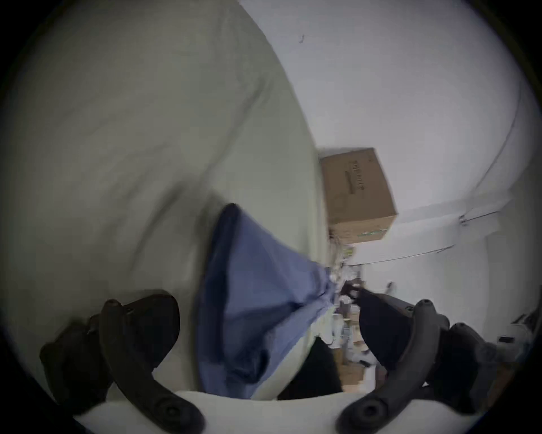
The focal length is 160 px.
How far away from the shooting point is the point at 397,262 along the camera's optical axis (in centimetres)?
274.7

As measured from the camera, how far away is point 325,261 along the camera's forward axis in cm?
78.5

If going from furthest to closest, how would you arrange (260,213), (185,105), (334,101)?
1. (334,101)
2. (260,213)
3. (185,105)

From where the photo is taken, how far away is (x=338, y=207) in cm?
101.4

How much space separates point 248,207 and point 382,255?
3.705m

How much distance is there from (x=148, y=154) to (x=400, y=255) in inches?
160.55

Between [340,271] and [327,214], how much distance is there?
15.95 inches

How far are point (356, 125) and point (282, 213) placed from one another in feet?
3.547

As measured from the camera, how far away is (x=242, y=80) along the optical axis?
6.46 inches

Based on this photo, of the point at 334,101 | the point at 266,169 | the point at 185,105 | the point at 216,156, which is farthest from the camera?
the point at 334,101

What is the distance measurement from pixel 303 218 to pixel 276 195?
16.5 centimetres

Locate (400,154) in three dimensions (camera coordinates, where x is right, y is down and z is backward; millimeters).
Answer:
(1133, -553, -1035)

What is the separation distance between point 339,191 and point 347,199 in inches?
3.21

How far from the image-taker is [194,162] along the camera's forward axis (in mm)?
96

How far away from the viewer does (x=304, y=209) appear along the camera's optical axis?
398mm

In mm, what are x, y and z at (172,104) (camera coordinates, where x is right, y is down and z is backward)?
(-65, -74, -75)

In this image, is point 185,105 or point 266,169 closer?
point 185,105

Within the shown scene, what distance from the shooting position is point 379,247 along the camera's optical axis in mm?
2815

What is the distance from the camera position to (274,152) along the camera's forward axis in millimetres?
239

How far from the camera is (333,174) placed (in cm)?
112.5

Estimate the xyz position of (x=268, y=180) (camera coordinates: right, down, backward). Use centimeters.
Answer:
(-0.4, -4.8, -20.7)

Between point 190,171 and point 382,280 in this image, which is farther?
point 382,280

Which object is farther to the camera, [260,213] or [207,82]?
[260,213]
